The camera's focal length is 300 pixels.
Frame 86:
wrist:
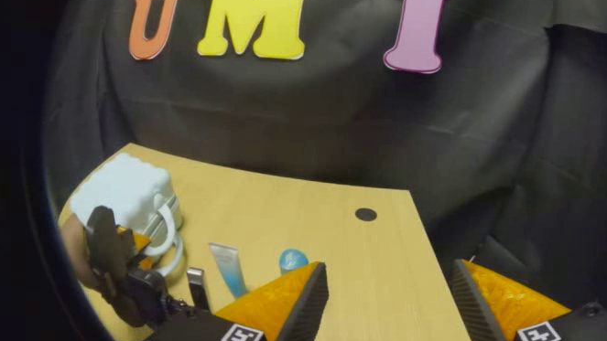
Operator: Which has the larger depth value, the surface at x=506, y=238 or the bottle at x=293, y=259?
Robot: The surface at x=506, y=238, I'd say.
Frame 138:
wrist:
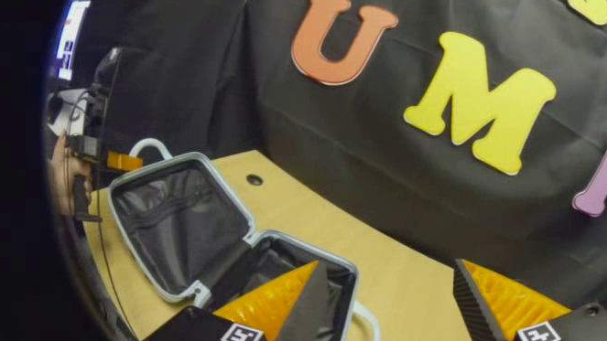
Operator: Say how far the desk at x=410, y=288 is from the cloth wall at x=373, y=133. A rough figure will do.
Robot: Around 51 cm.
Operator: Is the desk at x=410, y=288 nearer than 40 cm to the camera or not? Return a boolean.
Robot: False
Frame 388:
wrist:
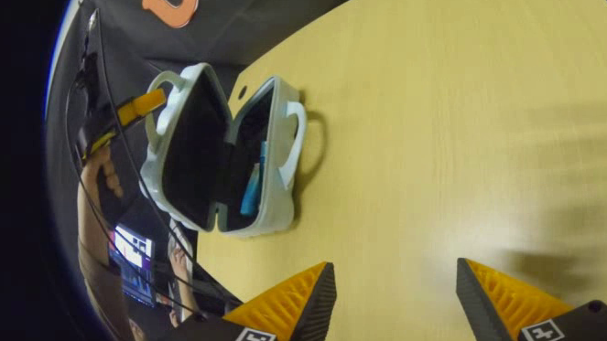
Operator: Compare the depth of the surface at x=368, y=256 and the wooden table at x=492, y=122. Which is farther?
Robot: The farther one is the surface at x=368, y=256.
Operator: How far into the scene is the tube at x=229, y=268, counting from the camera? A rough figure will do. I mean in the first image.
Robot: 39 cm.
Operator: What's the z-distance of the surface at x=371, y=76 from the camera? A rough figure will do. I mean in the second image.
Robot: Depth: 80 cm.
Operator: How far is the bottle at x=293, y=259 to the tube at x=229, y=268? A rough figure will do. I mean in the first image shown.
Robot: Looks like 11 cm.
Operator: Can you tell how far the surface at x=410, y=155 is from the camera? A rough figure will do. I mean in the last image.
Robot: Close to 36 cm.
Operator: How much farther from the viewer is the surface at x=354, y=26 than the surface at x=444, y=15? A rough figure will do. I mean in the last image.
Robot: Close to 19 cm.
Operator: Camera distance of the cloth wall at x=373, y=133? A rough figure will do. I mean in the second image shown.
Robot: The camera is 82 cm from the cloth wall at x=373, y=133.
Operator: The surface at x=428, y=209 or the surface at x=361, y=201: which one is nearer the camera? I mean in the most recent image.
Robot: The surface at x=428, y=209 is closest.
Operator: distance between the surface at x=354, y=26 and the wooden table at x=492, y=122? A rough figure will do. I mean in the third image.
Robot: 42 cm
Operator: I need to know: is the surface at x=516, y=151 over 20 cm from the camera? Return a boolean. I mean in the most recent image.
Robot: True
